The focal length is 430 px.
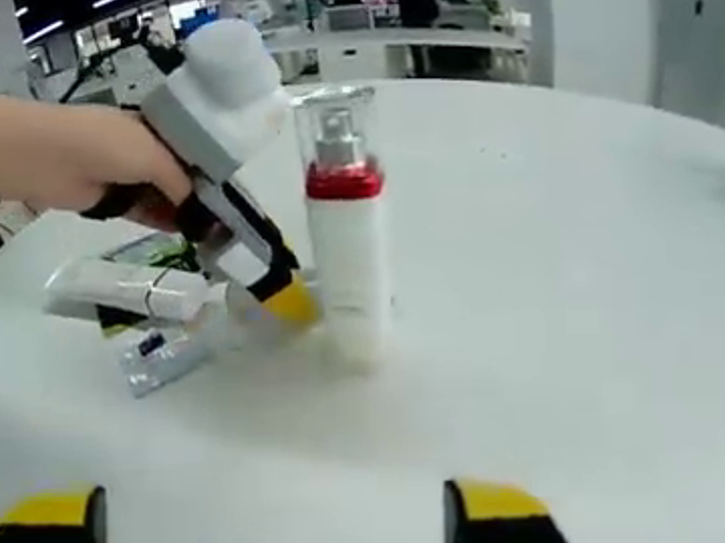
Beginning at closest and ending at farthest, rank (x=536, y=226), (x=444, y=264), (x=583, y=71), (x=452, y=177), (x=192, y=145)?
(x=192, y=145) → (x=444, y=264) → (x=536, y=226) → (x=452, y=177) → (x=583, y=71)

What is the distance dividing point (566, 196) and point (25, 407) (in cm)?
58.0

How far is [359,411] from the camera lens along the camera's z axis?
241mm

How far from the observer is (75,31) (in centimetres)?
373.0

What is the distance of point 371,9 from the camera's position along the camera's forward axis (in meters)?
3.13

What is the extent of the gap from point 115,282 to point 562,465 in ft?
1.18

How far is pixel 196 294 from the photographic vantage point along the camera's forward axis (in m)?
0.31

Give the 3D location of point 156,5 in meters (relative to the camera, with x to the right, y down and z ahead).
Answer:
(-2.415, -3.535, 4.176)

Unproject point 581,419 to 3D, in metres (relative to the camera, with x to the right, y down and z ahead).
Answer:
(0.138, 0.085, 0.224)

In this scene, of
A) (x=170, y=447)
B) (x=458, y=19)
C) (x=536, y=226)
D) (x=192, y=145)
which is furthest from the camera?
(x=458, y=19)

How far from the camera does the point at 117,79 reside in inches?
99.16

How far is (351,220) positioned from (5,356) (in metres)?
0.35

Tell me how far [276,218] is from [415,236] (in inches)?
5.94

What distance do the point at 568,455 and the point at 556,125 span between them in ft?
2.15

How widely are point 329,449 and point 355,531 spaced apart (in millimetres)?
53

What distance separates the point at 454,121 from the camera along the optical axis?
0.70 metres

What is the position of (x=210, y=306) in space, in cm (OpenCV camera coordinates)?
(-12.3, 2.8, 32.6)

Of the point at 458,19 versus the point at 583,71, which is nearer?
the point at 583,71

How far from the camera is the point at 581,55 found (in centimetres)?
210.3

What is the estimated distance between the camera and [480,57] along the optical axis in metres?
2.73

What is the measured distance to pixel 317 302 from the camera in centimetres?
30.3

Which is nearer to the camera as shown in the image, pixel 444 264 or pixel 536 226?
pixel 444 264

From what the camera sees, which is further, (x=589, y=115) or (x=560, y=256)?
(x=589, y=115)
